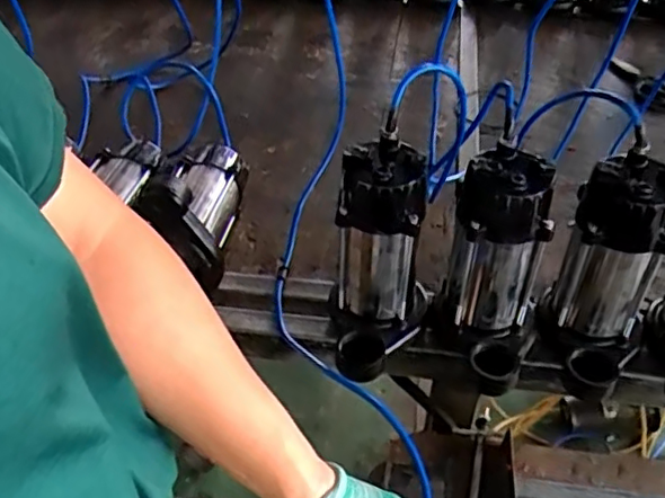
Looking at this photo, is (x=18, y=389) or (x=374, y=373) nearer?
(x=18, y=389)

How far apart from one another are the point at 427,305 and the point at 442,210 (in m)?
0.21

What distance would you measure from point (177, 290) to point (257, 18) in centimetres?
108.2

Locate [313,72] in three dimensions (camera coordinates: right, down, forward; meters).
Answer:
(-0.035, -0.335, 1.281)

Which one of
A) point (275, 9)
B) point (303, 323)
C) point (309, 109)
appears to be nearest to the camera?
point (303, 323)

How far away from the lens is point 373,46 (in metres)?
1.35

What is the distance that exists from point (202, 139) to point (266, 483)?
28.01 inches

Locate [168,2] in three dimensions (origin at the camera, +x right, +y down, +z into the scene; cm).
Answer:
(-35.7, -53.6, 146.6)

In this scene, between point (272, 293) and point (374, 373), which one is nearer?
point (374, 373)

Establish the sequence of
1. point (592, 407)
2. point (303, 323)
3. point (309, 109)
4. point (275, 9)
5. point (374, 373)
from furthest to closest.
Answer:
1. point (592, 407)
2. point (275, 9)
3. point (309, 109)
4. point (303, 323)
5. point (374, 373)

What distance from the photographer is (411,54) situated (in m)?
1.36

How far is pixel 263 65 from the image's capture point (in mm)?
1291

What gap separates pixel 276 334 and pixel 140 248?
380mm

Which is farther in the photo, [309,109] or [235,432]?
[309,109]

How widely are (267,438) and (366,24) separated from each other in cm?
112.3

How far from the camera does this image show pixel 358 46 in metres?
1.33

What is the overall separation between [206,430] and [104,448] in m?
0.13

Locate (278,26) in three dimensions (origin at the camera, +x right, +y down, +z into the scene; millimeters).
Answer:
(-111, -463, 1402)

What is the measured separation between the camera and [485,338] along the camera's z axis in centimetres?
76.7

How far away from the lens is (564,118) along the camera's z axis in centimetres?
113.7

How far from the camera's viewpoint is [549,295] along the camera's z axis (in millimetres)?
848

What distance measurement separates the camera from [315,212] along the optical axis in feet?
3.21

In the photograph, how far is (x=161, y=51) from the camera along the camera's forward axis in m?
1.38
